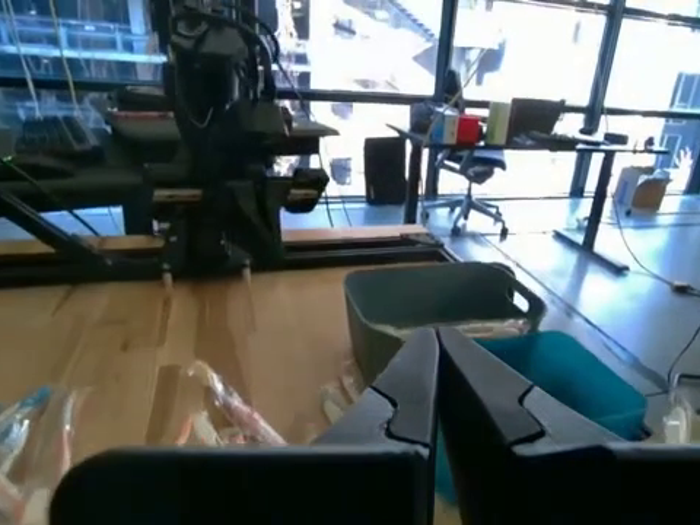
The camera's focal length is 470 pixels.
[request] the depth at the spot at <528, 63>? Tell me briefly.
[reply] Roughly 360.5 centimetres.
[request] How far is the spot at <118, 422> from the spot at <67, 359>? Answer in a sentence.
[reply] That's roughly 12.6 centimetres.
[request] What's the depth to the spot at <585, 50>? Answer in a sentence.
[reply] That's 364.0 centimetres.
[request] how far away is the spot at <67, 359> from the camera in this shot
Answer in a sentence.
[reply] The depth is 51.1 centimetres.
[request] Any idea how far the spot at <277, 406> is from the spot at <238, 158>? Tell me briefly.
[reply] roughly 23.5 centimetres
